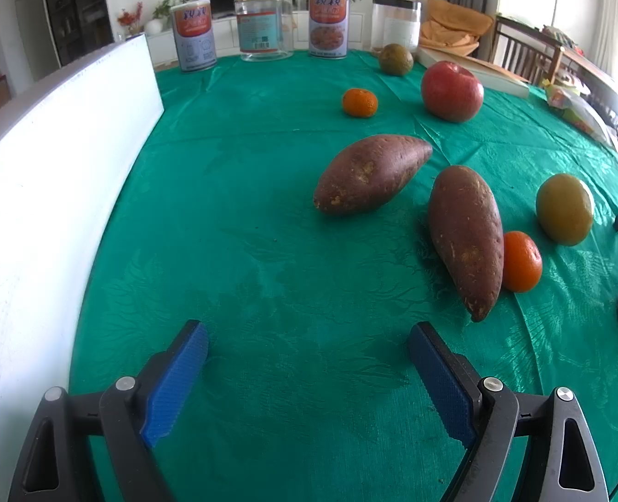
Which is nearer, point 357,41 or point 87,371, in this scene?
point 87,371

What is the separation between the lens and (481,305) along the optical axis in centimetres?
10.1

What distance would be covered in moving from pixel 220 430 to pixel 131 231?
0.129 metres

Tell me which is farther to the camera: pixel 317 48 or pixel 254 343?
pixel 317 48

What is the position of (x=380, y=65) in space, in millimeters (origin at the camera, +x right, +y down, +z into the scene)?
(99, -257, 324)

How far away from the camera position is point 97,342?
0.110 m

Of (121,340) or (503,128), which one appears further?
(503,128)

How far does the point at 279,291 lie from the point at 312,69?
33.2 centimetres

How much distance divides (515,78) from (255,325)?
1.858 ft

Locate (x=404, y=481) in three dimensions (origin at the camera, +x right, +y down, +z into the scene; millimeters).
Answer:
(37, 90, 79)

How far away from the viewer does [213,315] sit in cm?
12.3

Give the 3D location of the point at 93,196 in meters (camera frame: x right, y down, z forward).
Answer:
(-0.143, -0.036, 0.146)

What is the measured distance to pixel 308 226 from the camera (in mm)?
155

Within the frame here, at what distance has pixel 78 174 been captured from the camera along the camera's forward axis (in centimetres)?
13.0

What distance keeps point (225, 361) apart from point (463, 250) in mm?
111

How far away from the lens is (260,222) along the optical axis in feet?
0.514

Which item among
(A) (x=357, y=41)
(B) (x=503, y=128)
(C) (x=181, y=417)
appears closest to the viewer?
(C) (x=181, y=417)

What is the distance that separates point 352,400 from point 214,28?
530 mm

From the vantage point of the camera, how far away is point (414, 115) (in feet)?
0.802

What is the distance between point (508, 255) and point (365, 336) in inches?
3.21

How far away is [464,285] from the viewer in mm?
107

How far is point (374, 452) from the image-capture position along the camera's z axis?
0.087 m

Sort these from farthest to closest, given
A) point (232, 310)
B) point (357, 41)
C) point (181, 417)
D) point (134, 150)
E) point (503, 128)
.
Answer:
point (357, 41) > point (503, 128) > point (134, 150) > point (232, 310) > point (181, 417)
